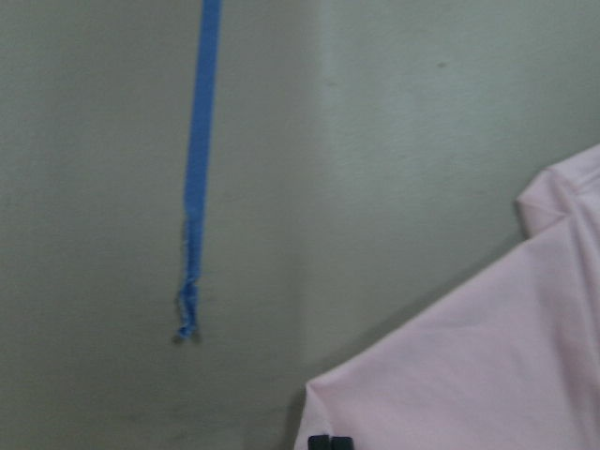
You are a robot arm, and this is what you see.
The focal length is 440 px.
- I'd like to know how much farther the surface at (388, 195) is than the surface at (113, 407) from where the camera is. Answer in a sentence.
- The distance from the camera to the surface at (388, 195) minus the distance to the surface at (113, 407) comes out to 0.034 metres.
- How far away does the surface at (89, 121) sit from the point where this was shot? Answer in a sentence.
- The distance from the camera to the surface at (89, 121) is 0.204 metres.
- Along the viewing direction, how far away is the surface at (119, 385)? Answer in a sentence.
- Along the camera's viewing axis, the surface at (119, 385) is 0.176 metres out.
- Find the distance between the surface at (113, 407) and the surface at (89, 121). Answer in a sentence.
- The 3D distance between the surface at (113, 407) and the surface at (89, 121) comes to 0.128 metres.
